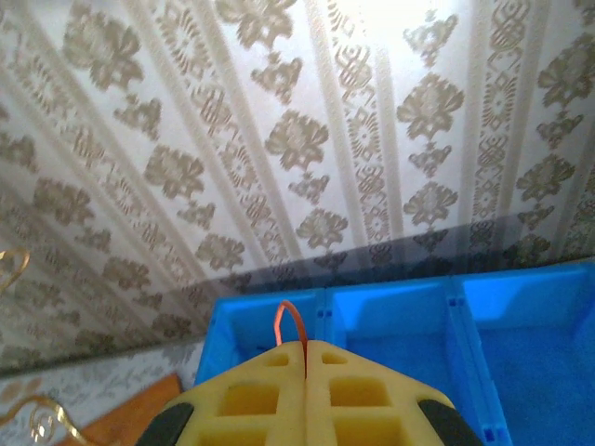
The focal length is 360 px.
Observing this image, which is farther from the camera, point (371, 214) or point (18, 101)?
point (371, 214)

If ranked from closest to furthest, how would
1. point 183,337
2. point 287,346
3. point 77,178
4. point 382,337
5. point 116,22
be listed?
1. point 287,346
2. point 116,22
3. point 77,178
4. point 382,337
5. point 183,337

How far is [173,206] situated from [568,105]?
1.483 ft

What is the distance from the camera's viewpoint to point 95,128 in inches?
14.25

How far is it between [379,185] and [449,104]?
0.116 metres

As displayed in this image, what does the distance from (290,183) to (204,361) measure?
0.777ft

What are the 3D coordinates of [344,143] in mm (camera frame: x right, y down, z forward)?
(48, -86, 394)

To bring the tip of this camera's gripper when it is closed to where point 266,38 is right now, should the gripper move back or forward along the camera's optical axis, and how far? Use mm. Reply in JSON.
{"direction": "forward", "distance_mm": 224}

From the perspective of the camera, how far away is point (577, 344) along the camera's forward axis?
434 mm

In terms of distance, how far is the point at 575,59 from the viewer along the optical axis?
1.139 feet

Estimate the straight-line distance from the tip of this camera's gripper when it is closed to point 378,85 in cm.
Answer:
31.9

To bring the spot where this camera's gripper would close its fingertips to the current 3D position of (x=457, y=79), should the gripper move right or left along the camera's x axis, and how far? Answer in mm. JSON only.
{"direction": "right", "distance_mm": 153}

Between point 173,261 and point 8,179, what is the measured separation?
0.205m

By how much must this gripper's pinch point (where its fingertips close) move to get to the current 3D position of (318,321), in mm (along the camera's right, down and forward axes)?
(21, 82, 342)

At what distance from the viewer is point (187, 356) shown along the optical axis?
57.4 centimetres

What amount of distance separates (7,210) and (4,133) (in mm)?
109

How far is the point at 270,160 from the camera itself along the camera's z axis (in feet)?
1.318

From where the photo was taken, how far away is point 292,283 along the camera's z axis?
1.798 feet

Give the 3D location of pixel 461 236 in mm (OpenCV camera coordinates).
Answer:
(226, 19, 506)

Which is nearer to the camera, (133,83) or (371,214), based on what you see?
(133,83)

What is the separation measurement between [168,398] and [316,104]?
44.4 cm

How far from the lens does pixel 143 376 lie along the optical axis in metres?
0.565

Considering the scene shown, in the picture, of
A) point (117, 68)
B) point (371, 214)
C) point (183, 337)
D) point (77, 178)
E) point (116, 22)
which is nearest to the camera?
point (116, 22)

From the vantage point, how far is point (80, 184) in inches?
15.94

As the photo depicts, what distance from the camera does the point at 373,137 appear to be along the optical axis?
1.280 feet

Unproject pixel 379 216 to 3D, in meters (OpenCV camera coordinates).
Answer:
(0.103, -0.007, 0.470)

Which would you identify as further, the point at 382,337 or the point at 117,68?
the point at 382,337
